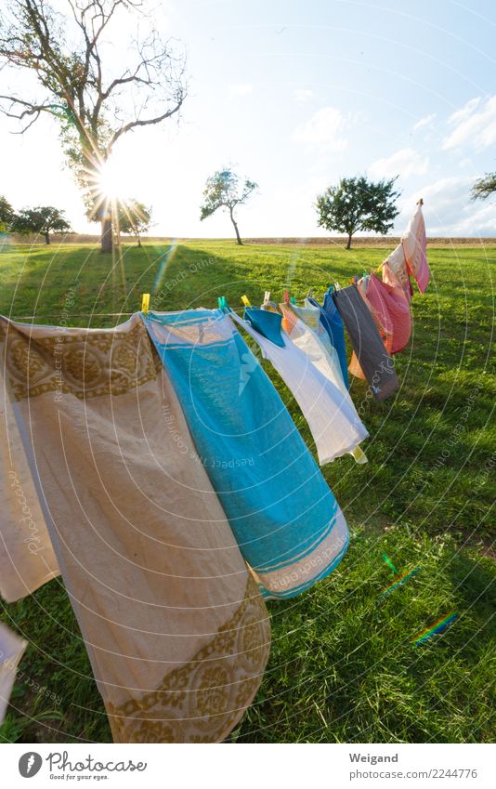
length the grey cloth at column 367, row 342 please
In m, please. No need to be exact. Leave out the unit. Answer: 0.6
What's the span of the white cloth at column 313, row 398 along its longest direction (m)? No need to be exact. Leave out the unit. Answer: 0.7
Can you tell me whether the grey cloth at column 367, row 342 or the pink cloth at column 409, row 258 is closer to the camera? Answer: grey cloth
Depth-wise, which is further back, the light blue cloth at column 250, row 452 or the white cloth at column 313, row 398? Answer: white cloth
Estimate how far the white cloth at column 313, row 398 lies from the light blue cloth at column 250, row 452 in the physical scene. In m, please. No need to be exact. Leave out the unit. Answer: 0.4
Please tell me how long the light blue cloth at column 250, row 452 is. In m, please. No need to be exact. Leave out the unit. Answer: 0.9
